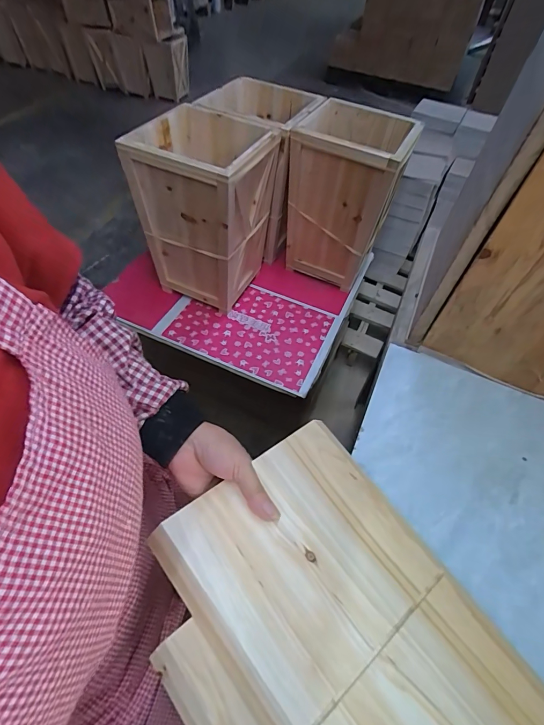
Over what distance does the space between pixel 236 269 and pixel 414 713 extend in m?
0.80

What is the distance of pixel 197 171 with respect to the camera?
66.5 centimetres

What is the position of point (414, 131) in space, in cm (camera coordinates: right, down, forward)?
(32.0, -51.9, 82.3)

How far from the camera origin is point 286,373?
870 millimetres

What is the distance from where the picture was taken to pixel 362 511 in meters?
0.39

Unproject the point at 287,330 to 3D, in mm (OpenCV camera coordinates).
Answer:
(41, -84, 954)

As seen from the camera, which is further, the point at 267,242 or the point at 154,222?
the point at 267,242

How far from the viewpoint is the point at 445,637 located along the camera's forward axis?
1.069 feet

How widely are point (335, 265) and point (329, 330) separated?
0.606 feet

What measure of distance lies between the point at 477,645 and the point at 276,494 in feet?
0.72

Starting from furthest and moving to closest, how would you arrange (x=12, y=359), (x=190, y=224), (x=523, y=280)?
(x=190, y=224), (x=523, y=280), (x=12, y=359)

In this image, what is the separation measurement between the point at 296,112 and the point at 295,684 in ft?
3.63

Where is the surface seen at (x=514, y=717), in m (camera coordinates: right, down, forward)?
(0.195, 0.285, 0.294)

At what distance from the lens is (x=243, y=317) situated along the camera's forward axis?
967 mm

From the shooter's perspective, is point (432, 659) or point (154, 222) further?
point (154, 222)

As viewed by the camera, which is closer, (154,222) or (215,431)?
(215,431)

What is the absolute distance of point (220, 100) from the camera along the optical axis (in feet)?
3.08

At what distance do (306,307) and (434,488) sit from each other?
2.154ft

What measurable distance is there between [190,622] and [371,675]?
0.16 meters

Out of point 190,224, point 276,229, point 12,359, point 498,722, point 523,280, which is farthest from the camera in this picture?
point 276,229

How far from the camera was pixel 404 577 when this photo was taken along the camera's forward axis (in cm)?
35.2

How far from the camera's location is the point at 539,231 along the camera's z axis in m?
0.40

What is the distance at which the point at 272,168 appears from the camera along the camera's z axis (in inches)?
33.60
